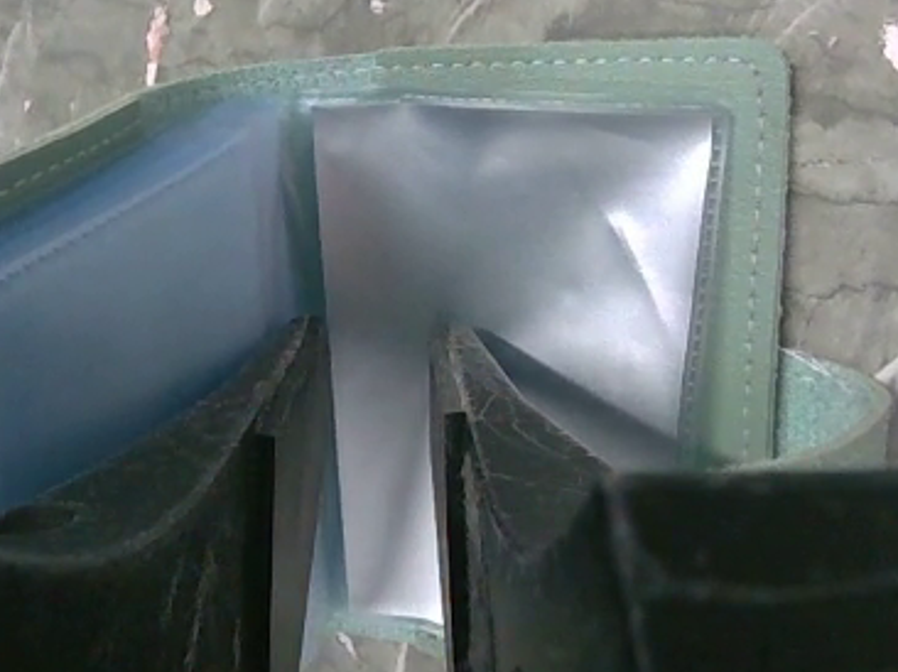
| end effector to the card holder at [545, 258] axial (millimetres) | 5 |
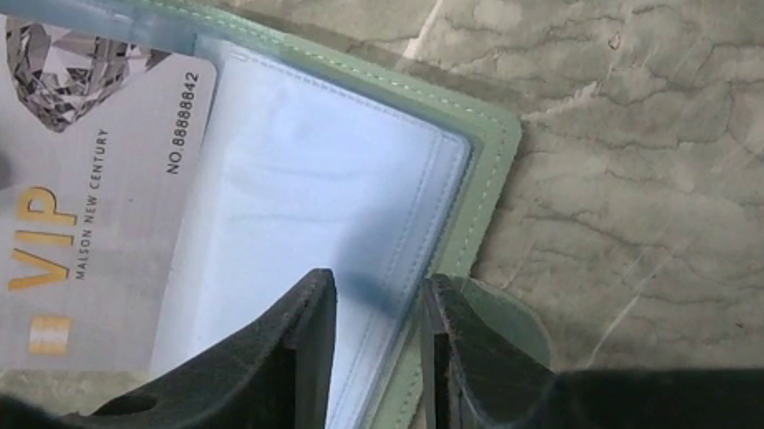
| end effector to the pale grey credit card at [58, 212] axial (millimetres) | 11 |
